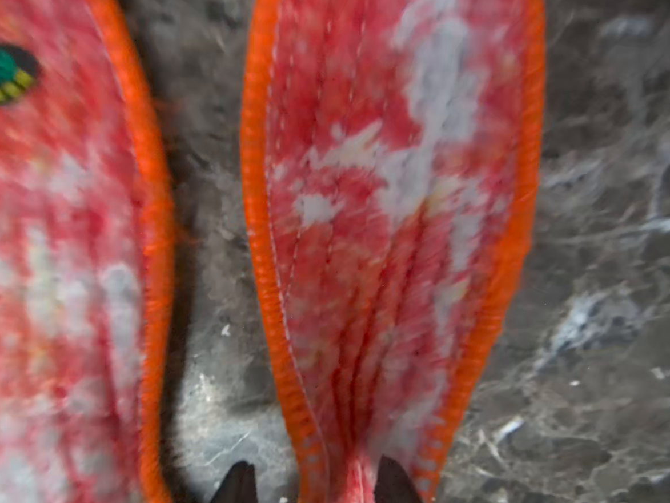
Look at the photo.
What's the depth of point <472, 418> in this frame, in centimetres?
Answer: Roughly 13 cm.
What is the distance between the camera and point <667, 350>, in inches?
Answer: Close to 5 in.
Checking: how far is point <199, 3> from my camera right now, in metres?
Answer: Maybe 0.09 m.
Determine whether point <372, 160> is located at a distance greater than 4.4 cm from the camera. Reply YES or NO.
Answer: YES
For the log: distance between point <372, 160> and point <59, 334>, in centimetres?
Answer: Best guess: 8 cm.
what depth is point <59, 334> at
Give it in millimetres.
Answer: That's 84 mm.
